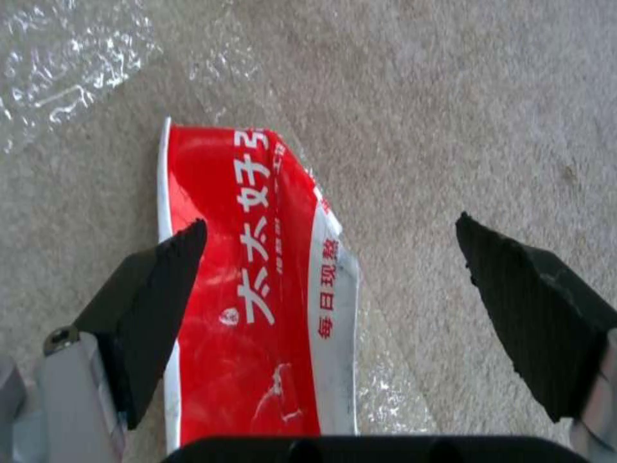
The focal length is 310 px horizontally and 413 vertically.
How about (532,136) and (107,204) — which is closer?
(107,204)

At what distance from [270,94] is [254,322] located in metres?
0.106

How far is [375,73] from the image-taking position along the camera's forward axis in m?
0.226

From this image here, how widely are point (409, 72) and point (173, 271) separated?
207 mm

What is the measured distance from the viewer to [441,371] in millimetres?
243

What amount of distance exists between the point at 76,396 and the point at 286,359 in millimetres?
109

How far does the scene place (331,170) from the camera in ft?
0.692

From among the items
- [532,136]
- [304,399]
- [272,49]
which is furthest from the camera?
[532,136]

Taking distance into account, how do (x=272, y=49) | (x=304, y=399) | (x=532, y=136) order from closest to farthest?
1. (x=304, y=399)
2. (x=272, y=49)
3. (x=532, y=136)

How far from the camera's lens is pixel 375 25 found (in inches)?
8.92

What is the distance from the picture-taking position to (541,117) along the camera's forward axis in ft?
0.953

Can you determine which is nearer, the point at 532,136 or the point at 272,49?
the point at 272,49

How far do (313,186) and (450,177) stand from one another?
0.484ft

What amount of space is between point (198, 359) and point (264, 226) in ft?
0.200

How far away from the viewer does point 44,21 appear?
0.512 ft

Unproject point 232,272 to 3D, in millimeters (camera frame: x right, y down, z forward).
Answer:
(-41, 16, 165)

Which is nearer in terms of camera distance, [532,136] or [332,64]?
[332,64]

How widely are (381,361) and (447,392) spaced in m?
0.066

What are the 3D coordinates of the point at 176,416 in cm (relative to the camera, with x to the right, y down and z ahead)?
(-6.6, 6.9, 15.4)

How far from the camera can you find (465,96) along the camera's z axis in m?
0.257

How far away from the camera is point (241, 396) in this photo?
162 millimetres

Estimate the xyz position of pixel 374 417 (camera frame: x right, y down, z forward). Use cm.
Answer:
(4.6, 9.8, 22.0)

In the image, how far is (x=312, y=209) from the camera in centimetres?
14.7
